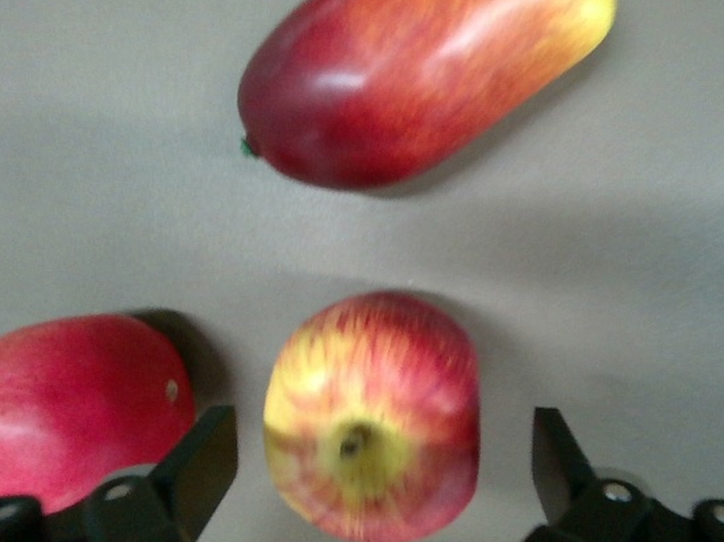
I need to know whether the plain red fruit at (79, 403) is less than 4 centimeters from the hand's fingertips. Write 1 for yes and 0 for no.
0
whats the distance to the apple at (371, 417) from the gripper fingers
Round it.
roughly 3 centimeters
